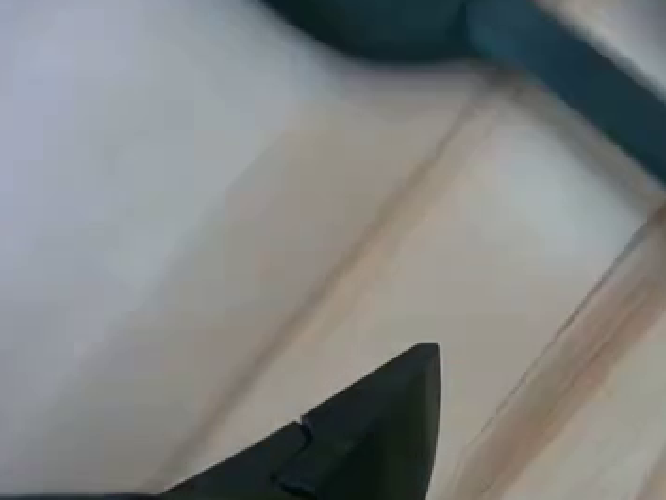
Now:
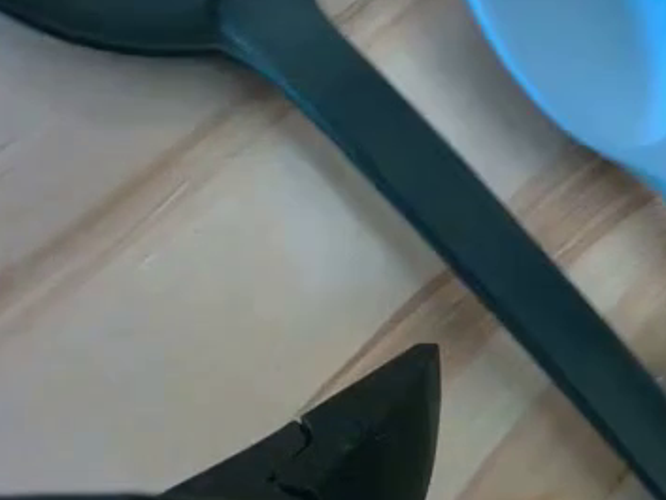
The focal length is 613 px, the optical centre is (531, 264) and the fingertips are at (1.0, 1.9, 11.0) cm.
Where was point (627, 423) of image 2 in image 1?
out of view
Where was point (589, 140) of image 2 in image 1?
out of view
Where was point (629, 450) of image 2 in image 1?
out of view
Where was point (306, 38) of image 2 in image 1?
[534, 24]
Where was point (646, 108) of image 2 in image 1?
out of view
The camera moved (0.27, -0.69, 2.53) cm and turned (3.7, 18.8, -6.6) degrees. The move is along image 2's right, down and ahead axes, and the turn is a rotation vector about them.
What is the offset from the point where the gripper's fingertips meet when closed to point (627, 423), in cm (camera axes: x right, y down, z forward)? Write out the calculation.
Match in image 1: out of view, so can't triangulate
Depth ≈ 14.7 cm
Right of the camera = (x - centre x) * depth / focal length = (627 - 531) * 14.7 / 613 = 2.3 cm
Down from the camera = (y - centre y) * depth / focal length = (423 - 264) * 14.7 / 613 = 3.8 cm
From the fingertips = (right, down, depth) - fingertips = (2.3, 3.8, 14.7) - (1.0, 1.9, 11.0) = (1.3, 1.9, 3.7) cm
Would the fingertips close on that exact spot? no
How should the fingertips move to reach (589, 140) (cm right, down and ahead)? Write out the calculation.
Match in image 1: out of view, so can't triangulate
Depth ≈ 14.3 cm
Right of the camera = (x - centre x) * depth / focal length = (589 - 531) * 14.3 / 613 = 1.4 cm
Down from the camera = (y - centre y) * depth / focal length = (140 - 264) * 14.3 / 613 = -2.9 cm
From the fingertips = (right, down, depth) - fingertips = (1.4, -2.9, 14.3) - (1.0, 1.9, 11.0) = (0.4, -4.8, 3.3) cm
Would the fingertips close on that exact spot? no
